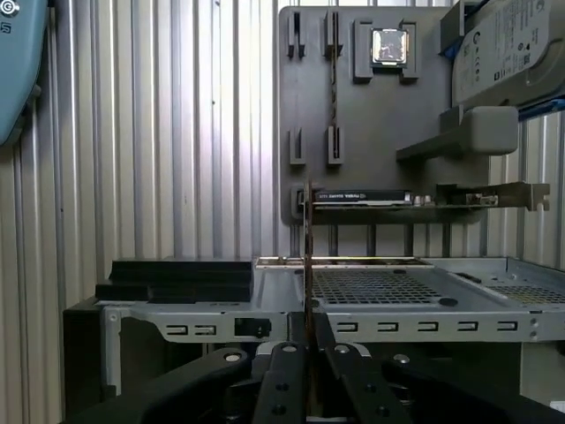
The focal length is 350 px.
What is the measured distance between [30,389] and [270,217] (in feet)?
0.99

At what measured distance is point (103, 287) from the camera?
0.661 ft

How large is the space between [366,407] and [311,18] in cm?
35.0

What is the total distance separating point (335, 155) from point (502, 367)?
0.677 ft

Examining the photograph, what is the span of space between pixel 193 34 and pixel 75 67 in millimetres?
122

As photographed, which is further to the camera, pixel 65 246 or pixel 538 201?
pixel 65 246

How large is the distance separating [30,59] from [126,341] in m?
0.27

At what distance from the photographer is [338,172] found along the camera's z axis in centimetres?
34.6

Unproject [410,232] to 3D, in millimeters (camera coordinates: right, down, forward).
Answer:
(132, 18, 359)

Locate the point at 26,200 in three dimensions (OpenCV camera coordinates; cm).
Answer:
(-25.7, -1.5, 34.7)

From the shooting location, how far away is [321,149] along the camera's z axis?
1.131ft

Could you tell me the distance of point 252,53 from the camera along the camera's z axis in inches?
13.62

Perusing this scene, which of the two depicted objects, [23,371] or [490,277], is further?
[23,371]

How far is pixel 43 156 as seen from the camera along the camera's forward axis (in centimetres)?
34.5

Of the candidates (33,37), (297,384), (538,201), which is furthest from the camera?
(33,37)

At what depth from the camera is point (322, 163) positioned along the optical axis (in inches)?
13.60

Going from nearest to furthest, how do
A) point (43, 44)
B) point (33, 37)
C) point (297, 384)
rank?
point (297, 384), point (33, 37), point (43, 44)

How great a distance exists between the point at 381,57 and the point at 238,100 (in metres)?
0.14

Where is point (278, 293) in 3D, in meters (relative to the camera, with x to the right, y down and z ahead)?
(-0.003, 0.050, 0.225)

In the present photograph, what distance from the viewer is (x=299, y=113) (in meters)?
0.34

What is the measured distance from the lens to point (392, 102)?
34.4cm

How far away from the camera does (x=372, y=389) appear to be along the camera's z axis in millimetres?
93

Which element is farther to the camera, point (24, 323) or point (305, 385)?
point (24, 323)
